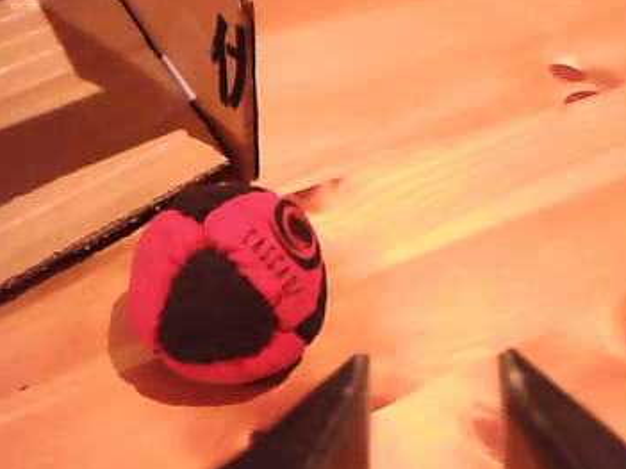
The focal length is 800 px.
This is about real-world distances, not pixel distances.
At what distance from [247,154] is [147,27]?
0.205 ft

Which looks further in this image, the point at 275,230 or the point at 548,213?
the point at 548,213

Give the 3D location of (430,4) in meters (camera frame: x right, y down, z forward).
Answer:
(0.057, -0.113, 0.387)

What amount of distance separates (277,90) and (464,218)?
0.100 meters

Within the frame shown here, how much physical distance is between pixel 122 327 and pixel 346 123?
12.3 cm

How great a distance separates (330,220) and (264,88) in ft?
0.258

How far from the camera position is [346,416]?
0.105 meters

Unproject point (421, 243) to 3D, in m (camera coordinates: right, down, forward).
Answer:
(0.039, 0.003, 0.285)

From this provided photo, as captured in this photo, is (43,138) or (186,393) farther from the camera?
(43,138)

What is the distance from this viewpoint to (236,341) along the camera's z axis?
221mm

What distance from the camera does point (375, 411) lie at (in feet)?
0.792

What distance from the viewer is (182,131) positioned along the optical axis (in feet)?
0.997

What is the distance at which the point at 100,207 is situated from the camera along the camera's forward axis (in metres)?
0.282

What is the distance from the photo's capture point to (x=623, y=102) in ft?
1.126

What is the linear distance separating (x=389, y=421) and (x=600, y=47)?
0.226 metres

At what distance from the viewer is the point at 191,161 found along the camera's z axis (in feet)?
0.982

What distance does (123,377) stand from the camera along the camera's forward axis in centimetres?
24.8

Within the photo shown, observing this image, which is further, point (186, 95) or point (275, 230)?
point (186, 95)

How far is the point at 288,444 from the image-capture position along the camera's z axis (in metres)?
0.098

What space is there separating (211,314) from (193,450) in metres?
0.042

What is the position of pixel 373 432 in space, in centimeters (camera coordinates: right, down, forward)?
(1.8, 5.8, 23.7)
